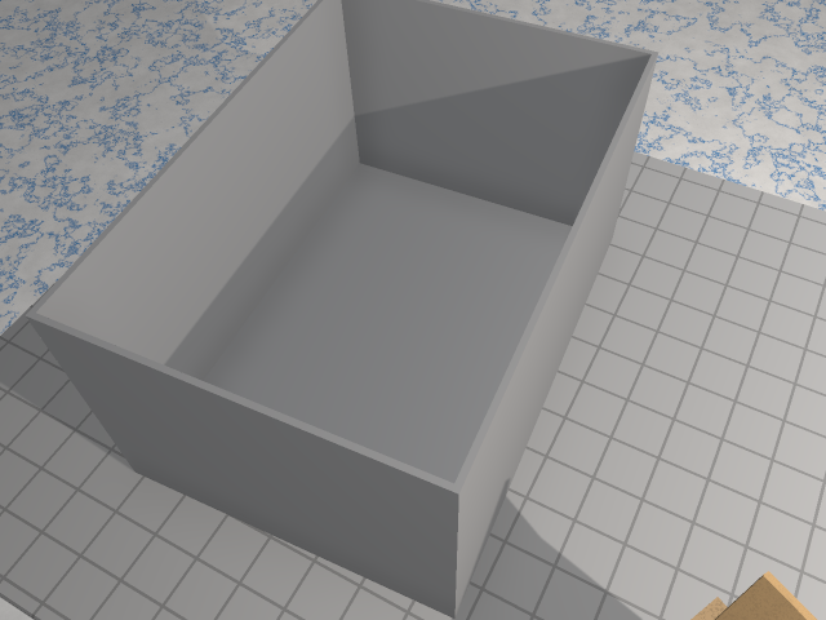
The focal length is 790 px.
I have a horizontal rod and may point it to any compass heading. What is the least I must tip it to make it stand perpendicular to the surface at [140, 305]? 0°
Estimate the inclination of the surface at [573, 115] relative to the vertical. 0°
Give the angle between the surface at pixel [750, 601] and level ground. 40°
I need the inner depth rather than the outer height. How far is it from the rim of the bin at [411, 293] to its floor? 21 centimetres
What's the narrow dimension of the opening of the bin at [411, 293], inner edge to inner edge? 28 centimetres
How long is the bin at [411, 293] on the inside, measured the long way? 40 centimetres
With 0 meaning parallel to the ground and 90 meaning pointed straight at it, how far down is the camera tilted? 53°
